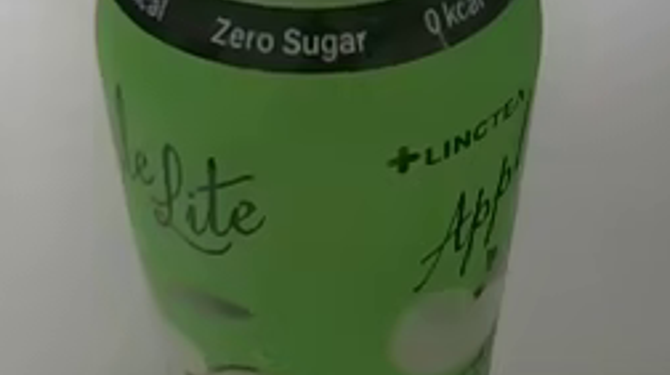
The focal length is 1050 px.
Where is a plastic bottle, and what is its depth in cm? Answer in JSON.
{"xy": [317, 115], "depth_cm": 12.5}
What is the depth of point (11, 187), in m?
0.33
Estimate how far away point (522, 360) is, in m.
0.29
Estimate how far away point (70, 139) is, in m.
0.35
